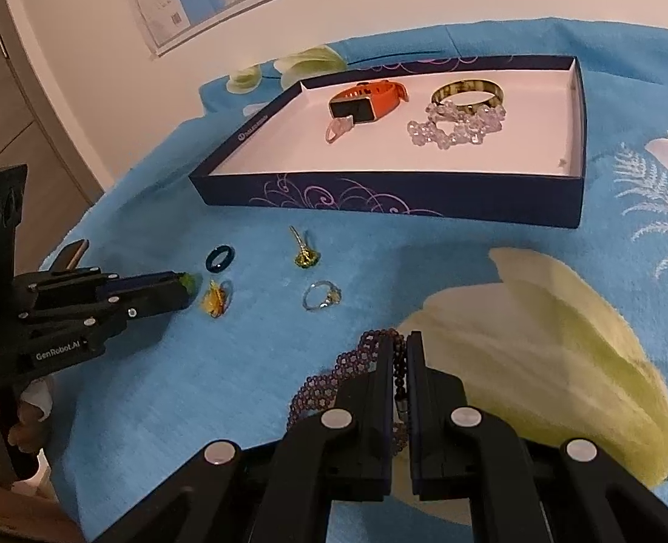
dist pixel (494,420) to pixel (233,406) (inches)? Format: JSON

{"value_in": 5.2}

Quick one: pixel (596,418) or pixel (233,307), which is farther out from the camera? Format: JSON

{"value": "pixel (233,307)"}

Find the depth of pixel (615,357). In inches, please. Format: JSON

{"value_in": 4.3}

From where this photo was taken, how far away is pixel (188,131) (inches)? Format: JSON

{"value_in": 20.7}

For pixel (190,444) and pixel (494,420), how much farther from the camera is the first (inches)? Format: JSON

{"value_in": 3.5}

how far is pixel (615,357) from pixel (190,444) in real life
In inches, please. Format: JSON

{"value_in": 7.6}

What's the range from the camera to pixel (233,406) (inches)? Format: JSON

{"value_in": 6.6}

